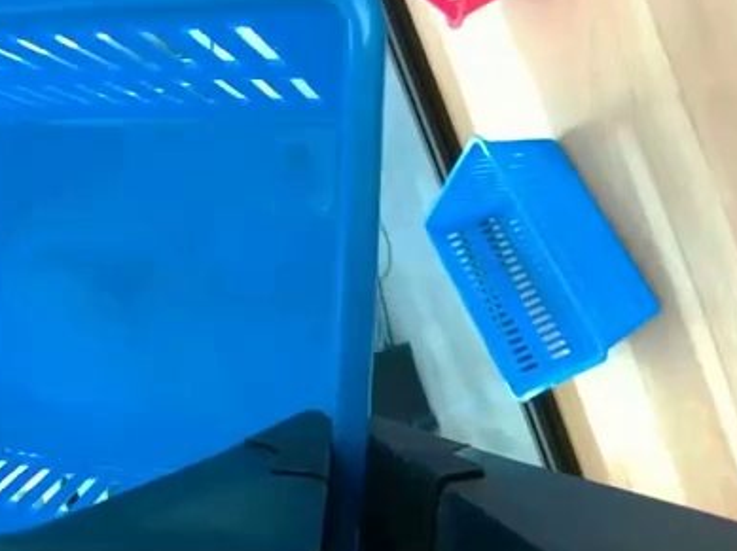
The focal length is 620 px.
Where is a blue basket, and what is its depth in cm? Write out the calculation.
Position in the image: (491, 243)
Edges: (462, 298), (599, 212)
Span in the image = √((599 − 462)² + (298 − 212)²) = 162 px
Actual span ≈ 11.2 cm
Depth = focal length × actual span ÷ span in the image = 620 × 11.2 ÷ 162 = 42.9 cm
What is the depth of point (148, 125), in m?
0.15
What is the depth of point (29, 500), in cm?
16.5
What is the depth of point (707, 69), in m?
0.29
